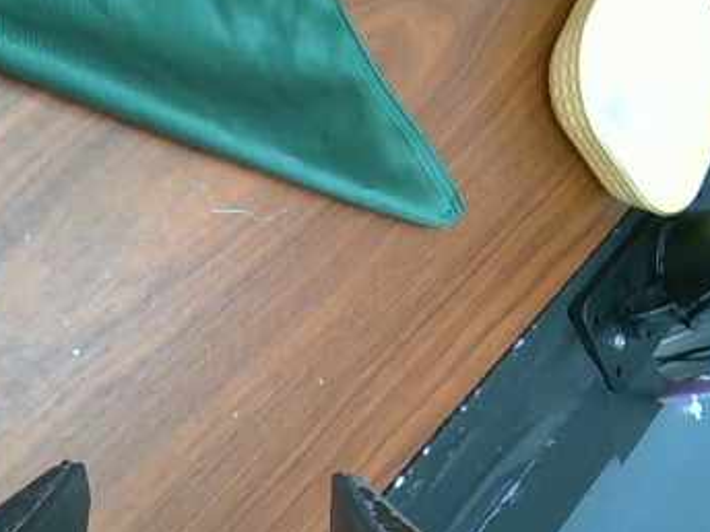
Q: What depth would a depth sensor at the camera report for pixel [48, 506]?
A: The distance between the camera and pixel [48, 506] comes out to 110 mm.
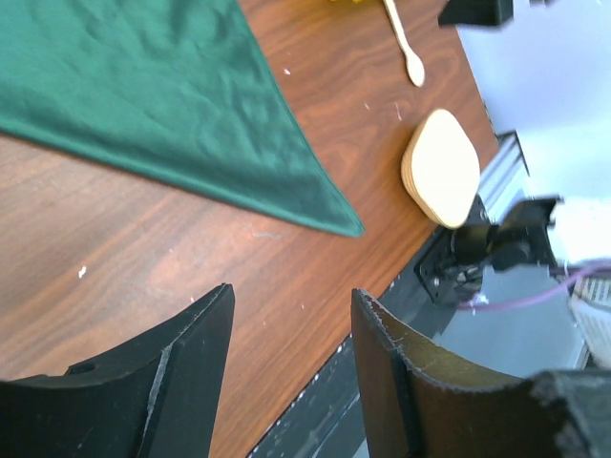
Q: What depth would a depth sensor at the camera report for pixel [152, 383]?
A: The distance between the camera and pixel [152, 383] comes out to 70 mm.
